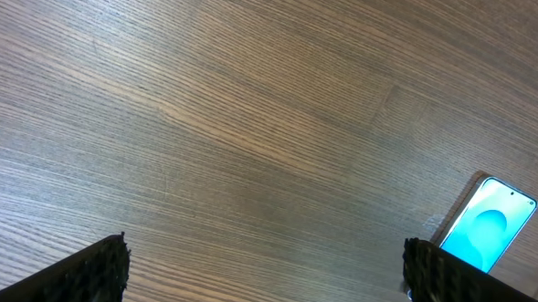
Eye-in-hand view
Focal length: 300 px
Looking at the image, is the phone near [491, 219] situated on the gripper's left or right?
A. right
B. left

A

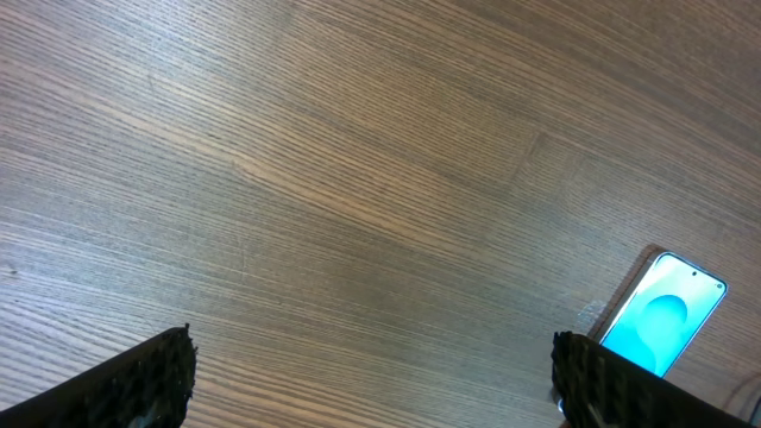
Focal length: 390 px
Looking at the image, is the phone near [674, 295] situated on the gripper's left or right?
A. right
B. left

A

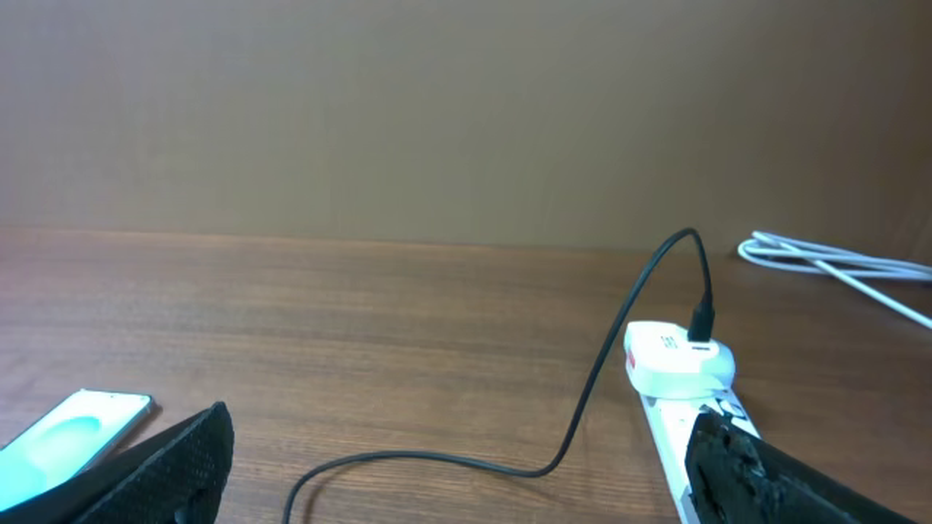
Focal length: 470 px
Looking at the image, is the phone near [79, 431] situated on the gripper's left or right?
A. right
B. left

B

